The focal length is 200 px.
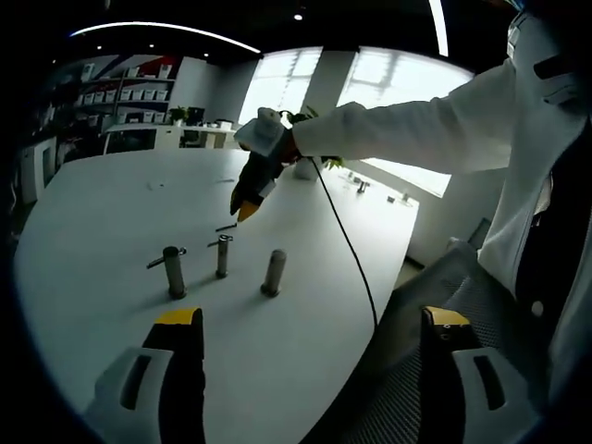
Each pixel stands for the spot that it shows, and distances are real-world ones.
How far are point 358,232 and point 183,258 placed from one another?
44.0 centimetres

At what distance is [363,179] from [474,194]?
58.57 inches

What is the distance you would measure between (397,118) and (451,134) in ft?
0.26

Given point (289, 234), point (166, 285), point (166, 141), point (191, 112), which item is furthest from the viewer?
point (191, 112)

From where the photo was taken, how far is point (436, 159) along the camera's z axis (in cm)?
22.5

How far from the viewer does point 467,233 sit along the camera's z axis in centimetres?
180.6

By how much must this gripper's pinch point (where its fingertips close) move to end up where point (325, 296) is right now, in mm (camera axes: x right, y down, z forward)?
(21, 48, 167)

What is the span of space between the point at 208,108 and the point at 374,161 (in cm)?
467.3

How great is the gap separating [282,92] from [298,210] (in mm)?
3442

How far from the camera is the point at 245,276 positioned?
269 millimetres

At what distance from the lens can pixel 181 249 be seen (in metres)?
0.18

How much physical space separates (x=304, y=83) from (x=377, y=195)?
2.73m

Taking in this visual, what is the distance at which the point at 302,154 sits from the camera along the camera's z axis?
1.060ft

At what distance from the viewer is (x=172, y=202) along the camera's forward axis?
37.1 centimetres

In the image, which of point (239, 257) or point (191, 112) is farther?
point (191, 112)

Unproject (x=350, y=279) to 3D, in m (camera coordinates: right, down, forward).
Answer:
(0.073, 0.096, 0.337)

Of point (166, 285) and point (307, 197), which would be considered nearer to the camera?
point (166, 285)

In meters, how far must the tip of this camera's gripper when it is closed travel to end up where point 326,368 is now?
0.12

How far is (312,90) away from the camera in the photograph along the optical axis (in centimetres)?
255.7

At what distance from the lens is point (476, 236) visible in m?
1.48

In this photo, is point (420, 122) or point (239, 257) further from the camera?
point (239, 257)

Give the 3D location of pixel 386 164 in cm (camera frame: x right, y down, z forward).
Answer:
(98.5, -79.0, 228.8)

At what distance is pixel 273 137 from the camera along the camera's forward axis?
0.28 meters

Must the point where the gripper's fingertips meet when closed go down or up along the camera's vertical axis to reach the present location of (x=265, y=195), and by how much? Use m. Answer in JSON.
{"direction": "up", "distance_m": 0.111}

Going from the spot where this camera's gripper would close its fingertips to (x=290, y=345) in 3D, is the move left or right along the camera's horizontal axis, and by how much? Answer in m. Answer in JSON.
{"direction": "left", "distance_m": 0.024}

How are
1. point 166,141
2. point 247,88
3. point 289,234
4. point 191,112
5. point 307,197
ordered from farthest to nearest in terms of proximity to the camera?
1. point 247,88
2. point 191,112
3. point 166,141
4. point 307,197
5. point 289,234

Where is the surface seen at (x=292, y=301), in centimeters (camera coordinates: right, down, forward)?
(-2.3, 10.3, 25.5)
